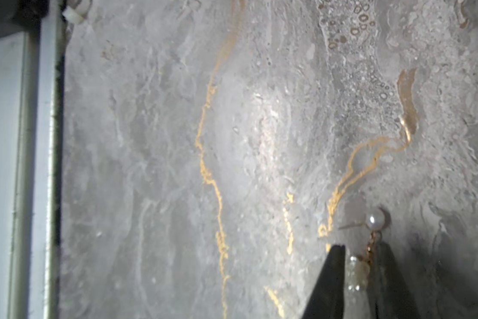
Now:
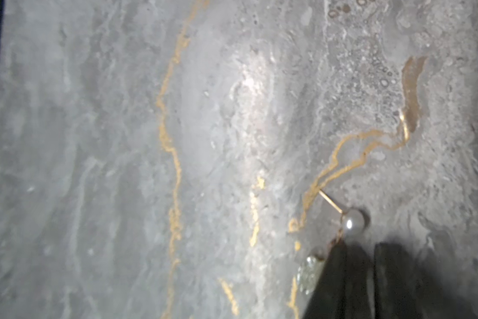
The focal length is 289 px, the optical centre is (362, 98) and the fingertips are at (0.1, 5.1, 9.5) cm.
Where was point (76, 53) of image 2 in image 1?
[125, 113]
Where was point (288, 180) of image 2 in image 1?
[313, 191]
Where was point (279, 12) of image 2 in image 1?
[288, 52]
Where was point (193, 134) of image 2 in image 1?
[229, 165]
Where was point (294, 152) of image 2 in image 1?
[315, 167]
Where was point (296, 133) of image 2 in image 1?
[315, 150]
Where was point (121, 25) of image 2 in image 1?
[160, 84]
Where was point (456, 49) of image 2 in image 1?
[440, 57]
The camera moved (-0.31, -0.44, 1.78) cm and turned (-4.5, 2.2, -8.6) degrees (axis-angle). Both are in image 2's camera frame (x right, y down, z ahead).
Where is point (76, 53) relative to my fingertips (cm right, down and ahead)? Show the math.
Match in image 1: (125, 113)
Lens distortion: small
Without the rotation = (125, 113) rotated by (4.5, -2.2, 8.6) degrees = (107, 53)
Disparity in x = 107 - 76 = 31 px
Pixels from centre = 107 - 362 = -255 px
Depth = (focal length * move right - pixels from centre * move ahead) / disparity = (289 * (-0.31) - (-255) * 1.78) / 31 = (-89.59 - (-453.9)) / 31 = 364.31 / 31 = 11.8 cm
Right of the camera = (x - centre x) * depth / focal length = (76 - 362) * 11.8 / 289 = -11.7 cm
Down from the camera = (y - centre y) * depth / focal length = (53 - 98) * 11.8 / 289 = -1.8 cm
Offset = (right, down, depth) - fingertips = (-11.7, -1.8, 11.8) - (0.1, 5.1, 9.5) = (-11.8, -6.9, 2.3) cm
Between the fingers? no
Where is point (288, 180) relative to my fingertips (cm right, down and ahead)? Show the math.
Match in image 1: (313, 191)
Lens distortion: small
Without the rotation = (313, 191) rotated by (4.5, -2.2, 8.6) degrees = (291, 158)
Disparity in y = 158 - 180 = -22 px
Pixels from centre = 158 - 98 = 60 px
Depth = (focal length * move down - pixels from centre * move ahead) / disparity = (289 * (-0.44) - 60 * 1.78) / (-22) = (-127.16 - 106.8) / (-22) = -233.96 / (-22) = 10.6 cm
Right of the camera ~ -2.7 cm
Down from the camera ~ 2.8 cm
Offset = (right, down, depth) - fingertips = (-2.7, 2.8, 10.6) - (0.1, 5.1, 9.5) = (-2.8, -2.3, 1.1) cm
Between the fingers? no
